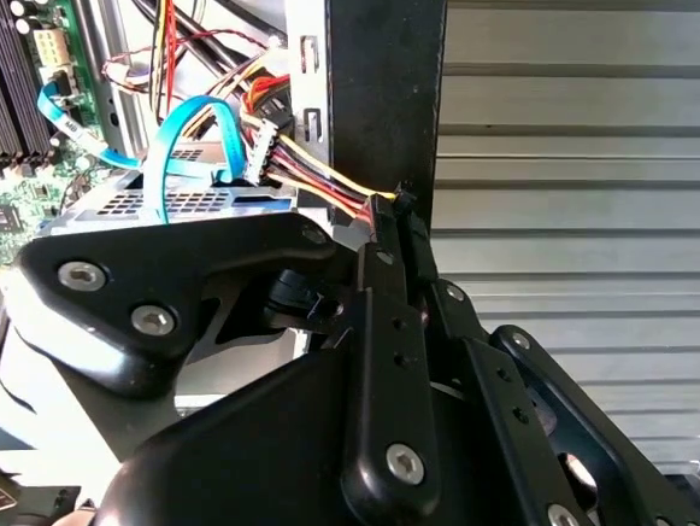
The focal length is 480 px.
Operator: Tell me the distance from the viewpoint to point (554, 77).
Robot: 31.8 cm.
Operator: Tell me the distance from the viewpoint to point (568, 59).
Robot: 31.2 cm.
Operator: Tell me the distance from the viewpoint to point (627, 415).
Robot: 47.5 cm.
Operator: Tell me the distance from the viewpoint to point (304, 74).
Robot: 15.3 cm.
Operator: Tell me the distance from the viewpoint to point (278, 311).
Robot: 11.2 cm.
